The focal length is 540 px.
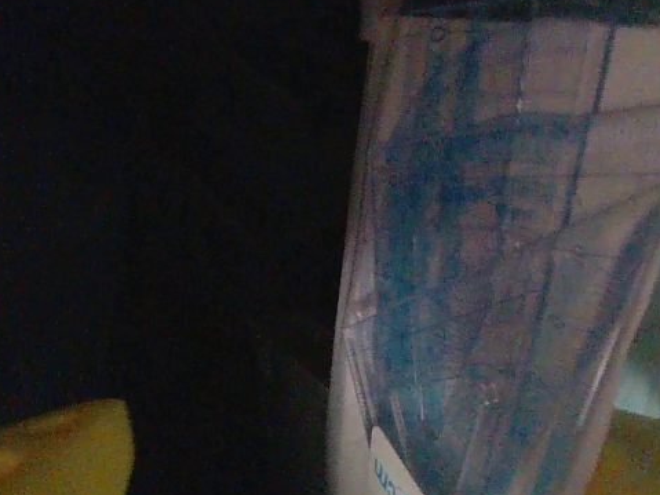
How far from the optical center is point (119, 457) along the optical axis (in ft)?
0.302

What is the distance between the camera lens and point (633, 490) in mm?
69

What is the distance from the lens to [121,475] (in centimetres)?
9.3

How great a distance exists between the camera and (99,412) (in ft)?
0.283

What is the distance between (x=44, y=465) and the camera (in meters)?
0.071
